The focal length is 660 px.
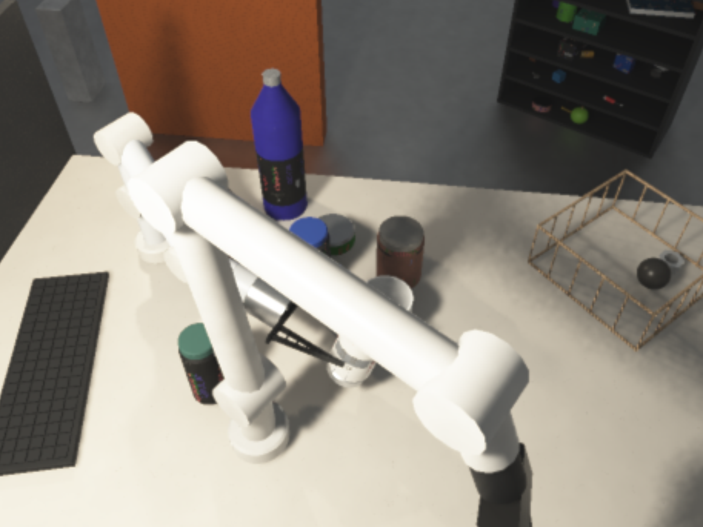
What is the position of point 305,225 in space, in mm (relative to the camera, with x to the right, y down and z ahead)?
(-76, -65, 1092)

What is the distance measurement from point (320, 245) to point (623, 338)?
1.726 ft

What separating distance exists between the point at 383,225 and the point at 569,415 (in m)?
0.418

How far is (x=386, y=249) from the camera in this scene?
1106 mm

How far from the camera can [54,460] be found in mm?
969

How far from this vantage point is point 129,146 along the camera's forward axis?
3.377ft

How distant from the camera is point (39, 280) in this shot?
3.872 ft

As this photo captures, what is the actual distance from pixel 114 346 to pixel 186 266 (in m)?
0.477

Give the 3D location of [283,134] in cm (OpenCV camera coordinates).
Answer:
(-11.8, -22.6, 113.5)

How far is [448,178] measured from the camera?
260.3 cm

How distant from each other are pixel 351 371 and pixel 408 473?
0.539 feet

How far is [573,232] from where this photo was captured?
125.9 centimetres

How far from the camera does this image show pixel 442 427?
53.6 cm

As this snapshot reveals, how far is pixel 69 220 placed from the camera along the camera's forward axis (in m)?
1.301

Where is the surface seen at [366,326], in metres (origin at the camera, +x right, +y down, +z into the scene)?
(0.013, 0.051, 0.552)

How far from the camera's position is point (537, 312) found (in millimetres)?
1145

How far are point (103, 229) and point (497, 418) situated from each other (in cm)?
98.9
